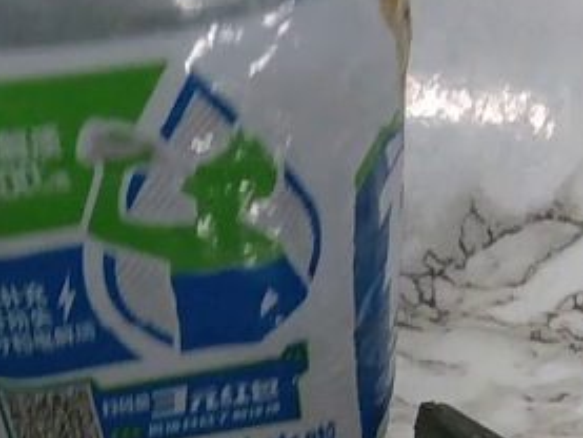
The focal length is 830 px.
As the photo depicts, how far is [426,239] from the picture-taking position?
17.0cm

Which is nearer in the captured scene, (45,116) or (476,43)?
(45,116)

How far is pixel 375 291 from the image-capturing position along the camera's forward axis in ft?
0.310

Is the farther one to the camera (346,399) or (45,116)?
(346,399)

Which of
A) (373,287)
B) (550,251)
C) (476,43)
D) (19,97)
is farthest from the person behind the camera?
(550,251)

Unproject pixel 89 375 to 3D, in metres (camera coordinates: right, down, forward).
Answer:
(-0.022, 0.017, 0.085)

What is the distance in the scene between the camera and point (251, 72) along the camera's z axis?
0.074 meters

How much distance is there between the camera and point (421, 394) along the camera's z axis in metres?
0.193

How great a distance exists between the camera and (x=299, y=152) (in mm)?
80

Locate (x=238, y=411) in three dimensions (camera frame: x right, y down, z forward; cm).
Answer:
(-0.6, 2.2, 9.3)

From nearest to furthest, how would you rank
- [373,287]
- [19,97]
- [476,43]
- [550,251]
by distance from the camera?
[19,97]
[373,287]
[476,43]
[550,251]

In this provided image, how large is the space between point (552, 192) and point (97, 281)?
0.116 m

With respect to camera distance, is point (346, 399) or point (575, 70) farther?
point (575, 70)

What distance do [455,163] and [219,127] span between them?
0.095m

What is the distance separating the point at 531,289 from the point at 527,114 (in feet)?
0.138

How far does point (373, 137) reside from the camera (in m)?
0.085

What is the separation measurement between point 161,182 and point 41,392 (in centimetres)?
2.8

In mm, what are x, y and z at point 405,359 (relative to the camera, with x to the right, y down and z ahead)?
(25, 32, 186)

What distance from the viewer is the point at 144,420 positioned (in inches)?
3.56

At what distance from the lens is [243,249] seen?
0.268 feet

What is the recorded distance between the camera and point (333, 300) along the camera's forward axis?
0.090 m
